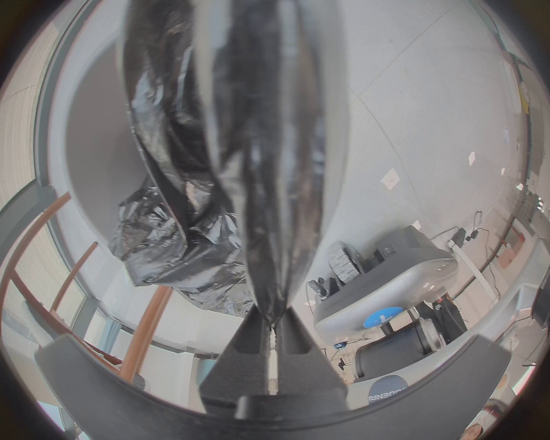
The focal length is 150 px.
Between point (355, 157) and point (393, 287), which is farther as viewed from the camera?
point (355, 157)

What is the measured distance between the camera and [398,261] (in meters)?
0.260

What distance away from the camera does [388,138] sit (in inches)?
10.64

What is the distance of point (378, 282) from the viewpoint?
0.859 feet

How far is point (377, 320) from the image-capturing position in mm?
265

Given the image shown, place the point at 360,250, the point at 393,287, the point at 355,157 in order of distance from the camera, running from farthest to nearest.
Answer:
the point at 360,250, the point at 355,157, the point at 393,287

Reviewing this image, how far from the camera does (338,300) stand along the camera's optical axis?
0.323 m

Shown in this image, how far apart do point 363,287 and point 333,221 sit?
0.629 feet

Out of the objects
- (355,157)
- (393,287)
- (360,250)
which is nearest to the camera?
(393,287)

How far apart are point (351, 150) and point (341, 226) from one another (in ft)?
0.704

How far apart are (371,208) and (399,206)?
124 millimetres

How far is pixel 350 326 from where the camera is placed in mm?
287

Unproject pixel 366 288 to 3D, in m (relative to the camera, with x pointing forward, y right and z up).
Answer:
(0.277, 0.203, -0.150)

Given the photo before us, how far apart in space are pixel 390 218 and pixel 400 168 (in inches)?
6.66

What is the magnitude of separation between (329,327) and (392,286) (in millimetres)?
189

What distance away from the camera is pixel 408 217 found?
1.364ft

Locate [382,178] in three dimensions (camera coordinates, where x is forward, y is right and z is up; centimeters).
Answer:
(33.1, 28.7, 11.0)

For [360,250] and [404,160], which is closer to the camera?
[404,160]

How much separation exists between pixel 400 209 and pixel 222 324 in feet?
3.722

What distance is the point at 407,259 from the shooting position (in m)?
0.250

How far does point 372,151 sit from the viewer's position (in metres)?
0.291

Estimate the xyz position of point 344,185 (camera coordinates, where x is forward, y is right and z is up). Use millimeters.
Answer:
(340, 172, 86)

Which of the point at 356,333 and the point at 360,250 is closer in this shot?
the point at 356,333
